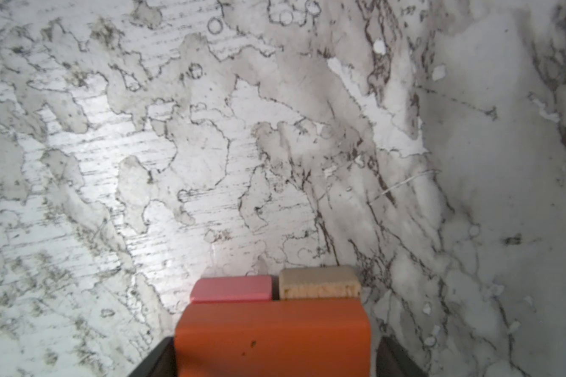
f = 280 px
Tap the pink block near x=230, y=289 on its left side, camera view. Does the pink block near x=230, y=289 end up farther or closer, relative to the tan cube near x=318, y=283? Answer in JSON. -> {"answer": "closer"}
Which of the pink block near x=230, y=289 or the orange slab near x=271, y=357 survives longer if the picture is cropped upward from its bottom? Answer in JSON. -> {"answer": "the pink block"}
If the arm carries something sideways from the pink block near x=230, y=289 to the tan cube near x=318, y=283, which direction does it move across the picture, left or right? Answer in JSON. -> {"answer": "right"}
